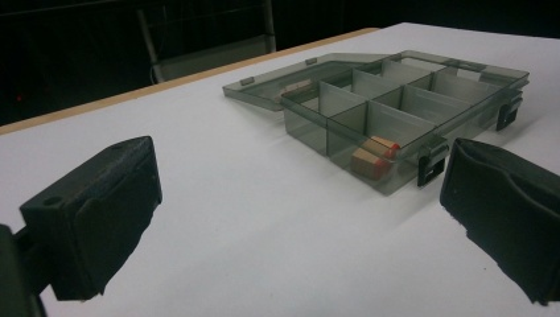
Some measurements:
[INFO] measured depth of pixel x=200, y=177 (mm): 245
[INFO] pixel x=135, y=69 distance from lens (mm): 1484
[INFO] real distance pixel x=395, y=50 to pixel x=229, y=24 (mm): 1257
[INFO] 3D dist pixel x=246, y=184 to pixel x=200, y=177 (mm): 43
